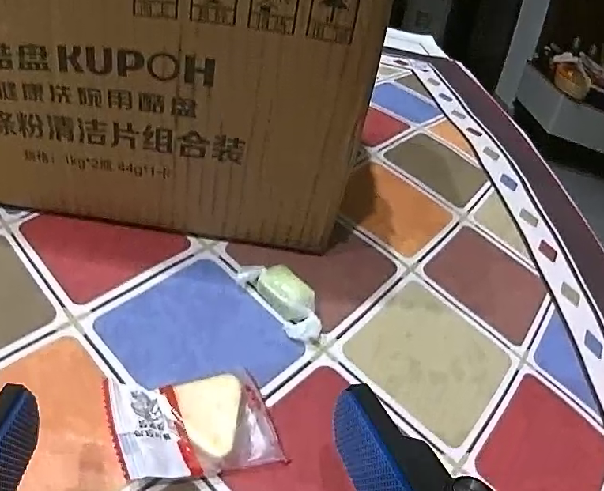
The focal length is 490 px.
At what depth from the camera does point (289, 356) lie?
7.72 inches

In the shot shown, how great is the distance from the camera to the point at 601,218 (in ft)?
6.306

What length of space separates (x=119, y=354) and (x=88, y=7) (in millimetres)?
135

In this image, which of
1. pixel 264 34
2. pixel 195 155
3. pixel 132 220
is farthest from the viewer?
pixel 132 220

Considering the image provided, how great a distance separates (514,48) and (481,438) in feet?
8.842

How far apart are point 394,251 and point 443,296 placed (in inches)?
1.44

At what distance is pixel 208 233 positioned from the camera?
0.233 metres

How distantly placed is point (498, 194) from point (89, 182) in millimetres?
273

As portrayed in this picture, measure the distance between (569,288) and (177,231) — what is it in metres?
0.237

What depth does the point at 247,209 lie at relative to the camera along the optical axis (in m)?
0.222

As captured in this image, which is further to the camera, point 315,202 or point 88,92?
point 315,202

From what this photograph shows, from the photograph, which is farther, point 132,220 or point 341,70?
point 132,220

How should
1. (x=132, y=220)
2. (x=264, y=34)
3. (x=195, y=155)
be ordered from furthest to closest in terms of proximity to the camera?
(x=132, y=220)
(x=195, y=155)
(x=264, y=34)

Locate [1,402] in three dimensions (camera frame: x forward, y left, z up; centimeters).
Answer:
(8.8, 6.4, -3.5)

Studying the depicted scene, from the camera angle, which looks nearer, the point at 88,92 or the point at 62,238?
the point at 88,92

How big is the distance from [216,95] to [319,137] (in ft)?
0.146

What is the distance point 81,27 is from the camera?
15.9 centimetres

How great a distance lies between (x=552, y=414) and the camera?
0.657 ft

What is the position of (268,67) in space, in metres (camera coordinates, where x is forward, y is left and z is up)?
(0.175, 0.010, 0.066)

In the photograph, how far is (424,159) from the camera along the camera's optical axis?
34.5 cm

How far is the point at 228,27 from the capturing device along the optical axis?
163mm

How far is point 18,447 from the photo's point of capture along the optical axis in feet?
0.284

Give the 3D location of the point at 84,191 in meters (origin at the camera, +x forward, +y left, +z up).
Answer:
(0.214, 0.102, 0.026)
